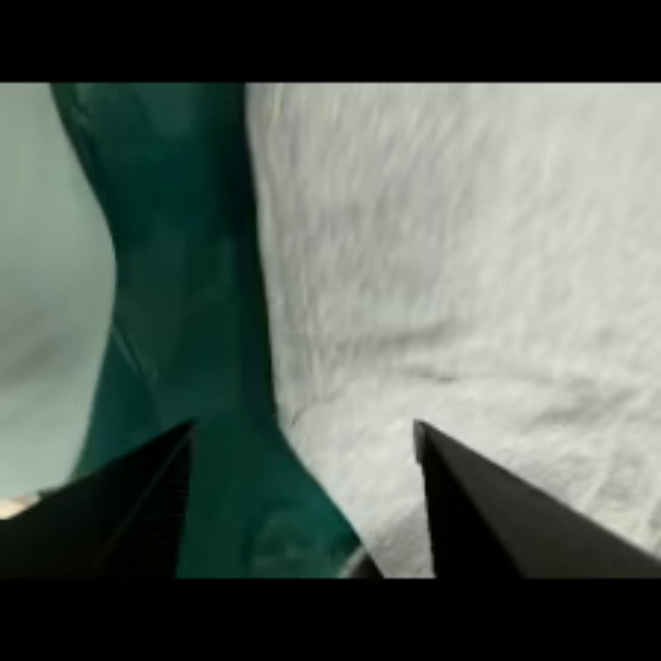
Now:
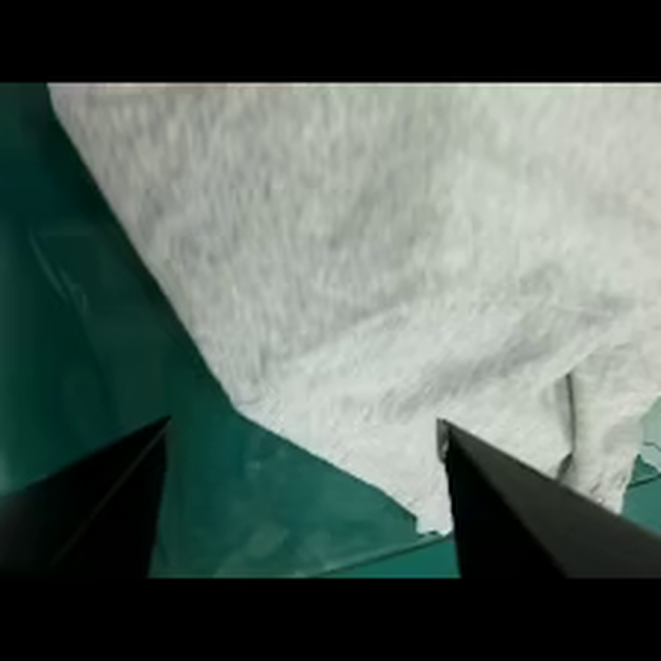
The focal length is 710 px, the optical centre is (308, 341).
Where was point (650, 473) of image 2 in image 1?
out of view
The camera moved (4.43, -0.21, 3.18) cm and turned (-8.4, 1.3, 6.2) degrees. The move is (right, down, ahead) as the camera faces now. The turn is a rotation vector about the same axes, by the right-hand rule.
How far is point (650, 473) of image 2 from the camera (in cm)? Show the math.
Same point in image 1: out of view, so can't triangulate
Depth ≈ 40.3 cm
